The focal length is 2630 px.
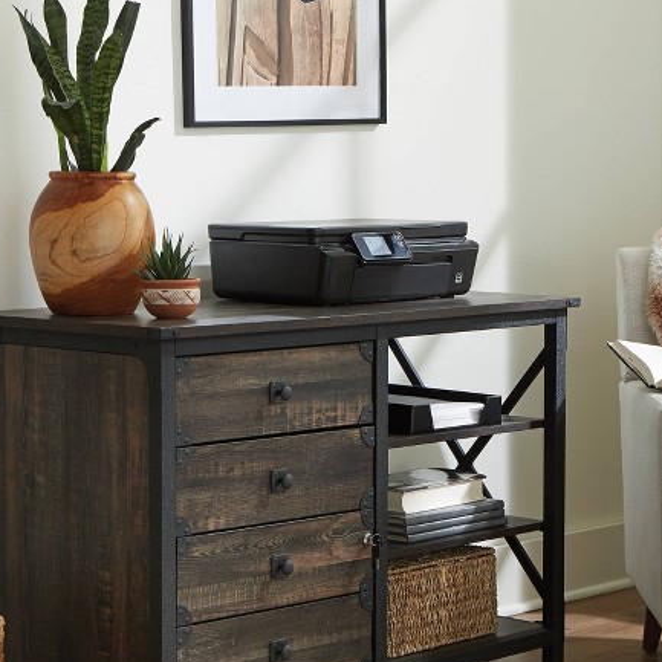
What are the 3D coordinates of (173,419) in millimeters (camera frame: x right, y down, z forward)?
(-254, 143, 4245)

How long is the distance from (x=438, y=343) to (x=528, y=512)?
0.61m

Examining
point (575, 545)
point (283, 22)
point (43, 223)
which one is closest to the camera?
point (43, 223)

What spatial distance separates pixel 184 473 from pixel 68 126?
0.70m

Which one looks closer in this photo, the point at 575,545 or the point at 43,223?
the point at 43,223

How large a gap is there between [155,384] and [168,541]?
0.26 m

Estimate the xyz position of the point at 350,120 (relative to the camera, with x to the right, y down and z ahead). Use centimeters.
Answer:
(4, -46, 573)

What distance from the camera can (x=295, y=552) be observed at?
456cm

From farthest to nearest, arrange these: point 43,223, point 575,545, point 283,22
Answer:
1. point 575,545
2. point 283,22
3. point 43,223

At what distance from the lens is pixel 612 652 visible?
19.0ft

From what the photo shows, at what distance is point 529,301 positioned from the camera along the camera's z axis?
5164 millimetres

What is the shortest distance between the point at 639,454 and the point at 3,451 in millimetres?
1304

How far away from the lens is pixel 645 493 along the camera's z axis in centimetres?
518

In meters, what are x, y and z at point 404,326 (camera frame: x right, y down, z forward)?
(0.13, -0.01, 4.82)

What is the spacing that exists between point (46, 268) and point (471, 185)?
183 centimetres

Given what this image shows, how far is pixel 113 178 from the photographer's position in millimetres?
4611

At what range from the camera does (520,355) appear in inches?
251

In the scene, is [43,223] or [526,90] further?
[526,90]

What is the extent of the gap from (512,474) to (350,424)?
5.68 ft

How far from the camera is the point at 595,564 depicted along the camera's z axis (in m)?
6.70

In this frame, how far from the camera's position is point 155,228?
503cm

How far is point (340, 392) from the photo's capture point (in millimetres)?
4648
